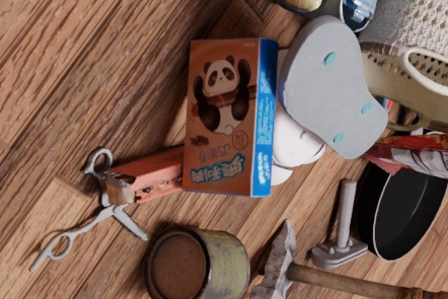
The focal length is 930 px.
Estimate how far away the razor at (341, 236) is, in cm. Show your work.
Opposite edges: (356, 181), (318, 267)
Actual span parallel to the image plane ≈ 12.9 cm
Apparent span = sqrt((356 - 318)^2 + (267 - 181)^2) = 94 px
Distance from the camera = focal length * actual span / apparent span = 930 * 12.9 / 94 = 127.6 cm
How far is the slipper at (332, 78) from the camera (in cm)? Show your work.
Opposite edges: (290, 44), (381, 136)
Actual span parallel to the image plane ≈ 13.5 cm
Apparent span = sqrt((381 - 290)^2 + (136 - 44)^2) = 129 px
Distance from the camera = focal length * actual span / apparent span = 930 * 13.5 / 129 = 97.3 cm
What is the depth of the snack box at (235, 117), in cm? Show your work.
Opposite edges: (238, 38), (230, 195)
Actual span parallel to the image plane ≈ 15.3 cm
Apparent span = sqrt((238 - 230)^2 + (195 - 38)^2) = 157 px
Distance from the camera = focal length * actual span / apparent span = 930 * 15.3 / 157 = 90.6 cm
